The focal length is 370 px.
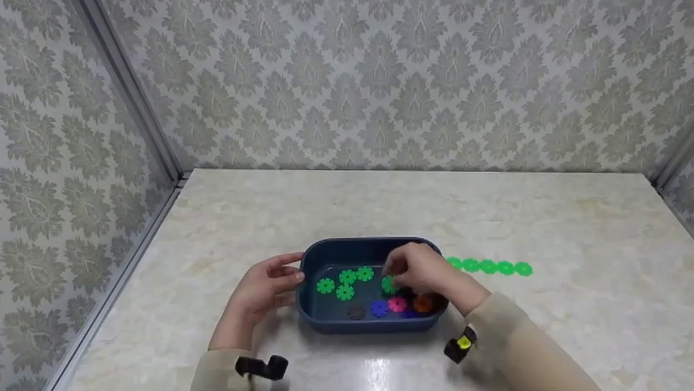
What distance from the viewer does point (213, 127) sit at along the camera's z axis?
86.3cm

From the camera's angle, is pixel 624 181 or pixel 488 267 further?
pixel 624 181

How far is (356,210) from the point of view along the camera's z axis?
2.615 ft

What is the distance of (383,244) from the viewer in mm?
699

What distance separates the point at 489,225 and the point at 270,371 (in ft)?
1.633

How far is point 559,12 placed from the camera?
61.7 cm

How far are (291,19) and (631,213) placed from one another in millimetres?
806

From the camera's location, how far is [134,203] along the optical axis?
0.831m

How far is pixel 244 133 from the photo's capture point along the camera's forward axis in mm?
867

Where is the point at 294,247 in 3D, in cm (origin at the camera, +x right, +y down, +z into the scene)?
(-10.4, 10.4, 74.3)

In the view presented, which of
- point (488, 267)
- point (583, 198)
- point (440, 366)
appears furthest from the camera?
point (583, 198)

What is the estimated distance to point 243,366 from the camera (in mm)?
485

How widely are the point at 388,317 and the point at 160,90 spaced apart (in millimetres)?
657

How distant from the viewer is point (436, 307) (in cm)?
61.6

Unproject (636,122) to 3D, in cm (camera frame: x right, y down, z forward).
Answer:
(63.5, -15.9, 75.3)

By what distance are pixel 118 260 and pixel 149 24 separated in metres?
0.463

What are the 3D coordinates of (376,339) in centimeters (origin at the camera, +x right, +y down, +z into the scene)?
(4.8, 23.1, 58.3)

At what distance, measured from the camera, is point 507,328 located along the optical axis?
17.89 inches

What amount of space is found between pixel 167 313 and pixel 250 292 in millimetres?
207

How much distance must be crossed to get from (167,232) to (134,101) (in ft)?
0.920

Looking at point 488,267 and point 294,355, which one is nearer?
point 294,355

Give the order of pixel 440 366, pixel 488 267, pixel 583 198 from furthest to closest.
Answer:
pixel 583 198 → pixel 488 267 → pixel 440 366

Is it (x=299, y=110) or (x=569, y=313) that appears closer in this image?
(x=569, y=313)
